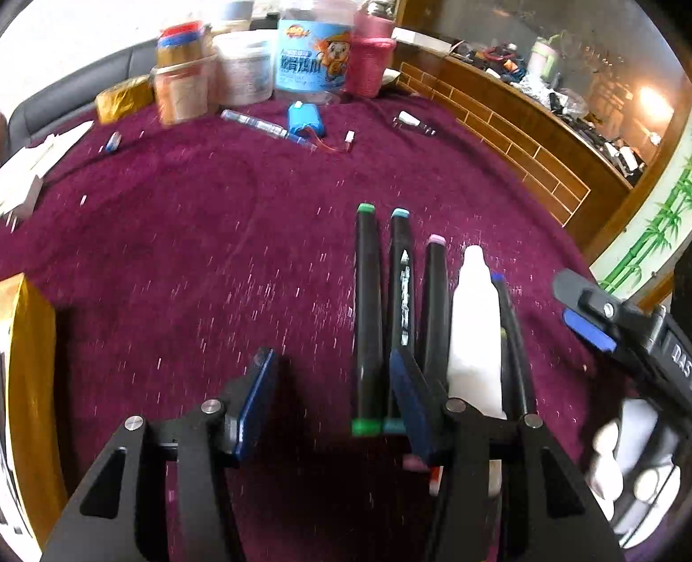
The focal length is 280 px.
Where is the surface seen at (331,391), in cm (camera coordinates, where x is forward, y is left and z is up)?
(12.6, 0.7, -5.4)

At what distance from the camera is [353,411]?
0.117m

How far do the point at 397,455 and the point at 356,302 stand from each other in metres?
0.083

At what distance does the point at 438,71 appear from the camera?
0.806m

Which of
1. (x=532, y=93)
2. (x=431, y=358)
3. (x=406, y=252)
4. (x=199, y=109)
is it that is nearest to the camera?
(x=431, y=358)

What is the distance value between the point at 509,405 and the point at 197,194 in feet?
0.843

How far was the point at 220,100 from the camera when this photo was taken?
0.272m

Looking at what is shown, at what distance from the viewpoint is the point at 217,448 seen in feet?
0.194

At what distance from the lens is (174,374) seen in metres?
0.113

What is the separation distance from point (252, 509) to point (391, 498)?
2.51 inches

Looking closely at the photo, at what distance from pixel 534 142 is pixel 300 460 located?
940 mm

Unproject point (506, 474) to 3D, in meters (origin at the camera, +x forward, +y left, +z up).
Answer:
(0.056, -0.049, -0.057)

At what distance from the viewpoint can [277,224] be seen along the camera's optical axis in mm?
182

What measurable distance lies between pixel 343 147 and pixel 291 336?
206 mm

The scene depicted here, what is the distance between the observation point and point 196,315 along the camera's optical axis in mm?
134

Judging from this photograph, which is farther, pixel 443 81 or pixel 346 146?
pixel 443 81

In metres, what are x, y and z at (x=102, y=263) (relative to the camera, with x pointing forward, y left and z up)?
(0.136, 0.170, 0.013)

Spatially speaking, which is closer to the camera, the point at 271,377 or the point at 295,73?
the point at 271,377

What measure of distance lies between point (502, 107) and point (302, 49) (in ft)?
2.453

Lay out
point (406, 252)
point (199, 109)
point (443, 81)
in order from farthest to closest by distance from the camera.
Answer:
point (443, 81) → point (199, 109) → point (406, 252)

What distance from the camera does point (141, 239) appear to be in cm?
15.4

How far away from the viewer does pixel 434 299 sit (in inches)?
5.85

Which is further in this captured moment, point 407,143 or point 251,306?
point 407,143
